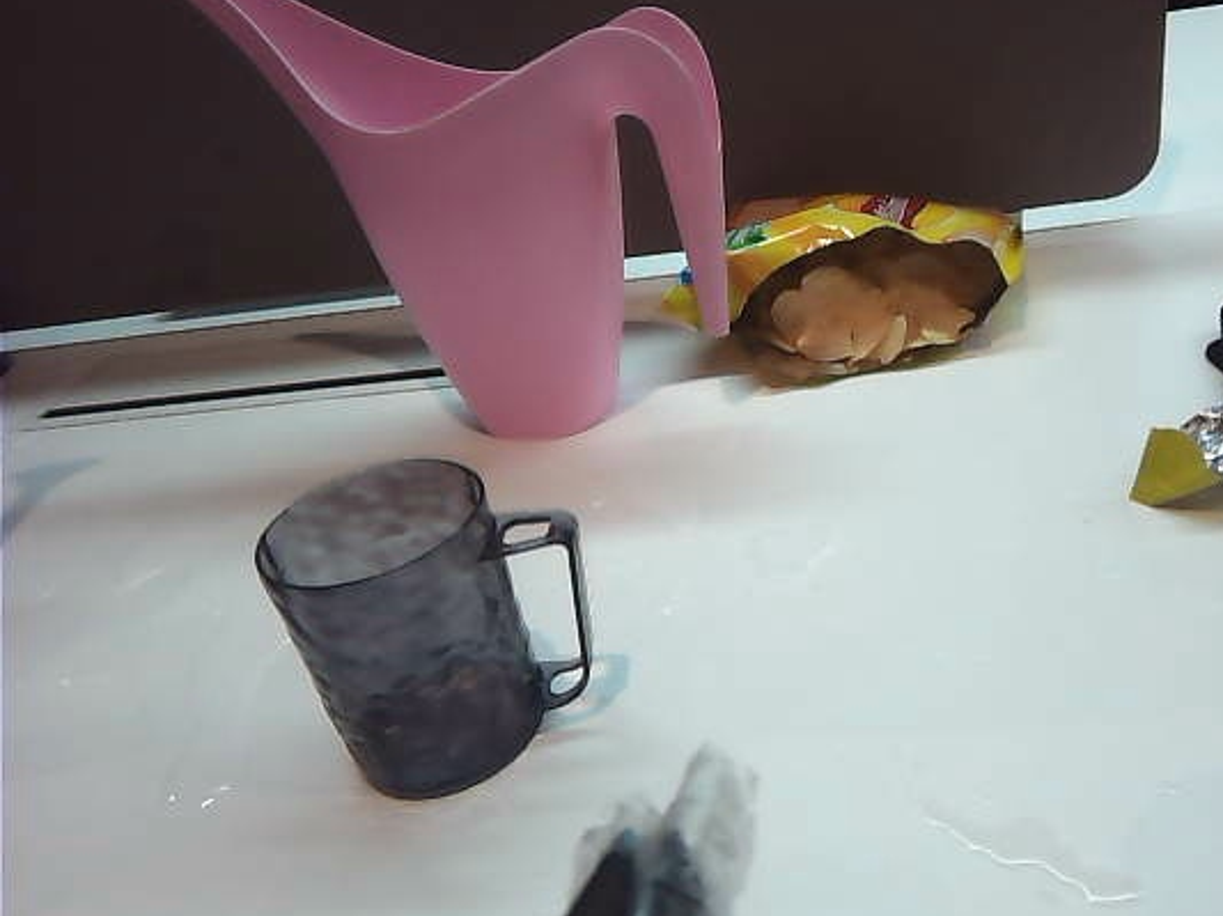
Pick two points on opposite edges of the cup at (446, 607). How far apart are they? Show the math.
True size: about 11.9 cm
Edges: (376, 466), (519, 751)
Size in pixels = sqrt((519 - 376)^2 + (751 - 466)^2) = 319 px
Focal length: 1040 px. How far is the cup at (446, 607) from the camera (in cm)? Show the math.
Distance from the camera = focal length * true size / size in pixels = 1040 * 11.9 / 319 = 38.8 cm
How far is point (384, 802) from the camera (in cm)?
37.9
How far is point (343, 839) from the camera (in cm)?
36.8
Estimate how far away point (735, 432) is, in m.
0.577
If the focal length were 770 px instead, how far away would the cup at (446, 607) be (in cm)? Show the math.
Distance from the camera = focal length * true size / size in pixels = 770 * 11.9 / 319 = 28.7 cm
